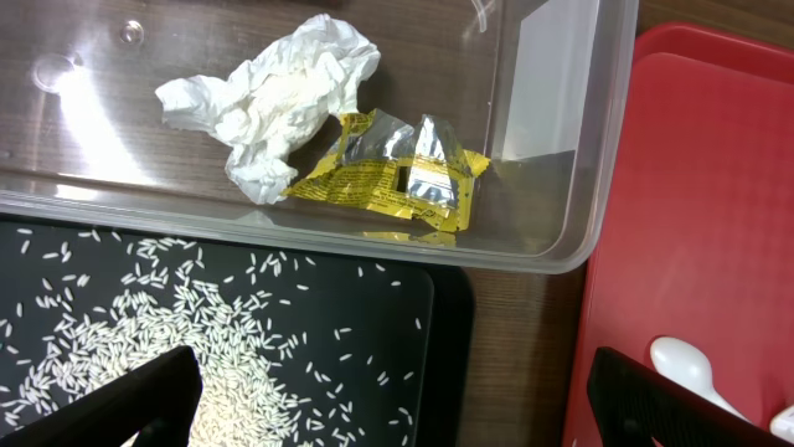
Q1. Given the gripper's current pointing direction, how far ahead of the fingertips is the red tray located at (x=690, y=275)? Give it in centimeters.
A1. ~16.4 cm

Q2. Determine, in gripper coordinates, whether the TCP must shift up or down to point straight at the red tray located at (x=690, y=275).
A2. down

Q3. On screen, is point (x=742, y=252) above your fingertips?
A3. yes

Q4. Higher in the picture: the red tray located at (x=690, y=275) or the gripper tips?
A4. the red tray located at (x=690, y=275)

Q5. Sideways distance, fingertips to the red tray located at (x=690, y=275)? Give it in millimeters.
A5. 204 mm right

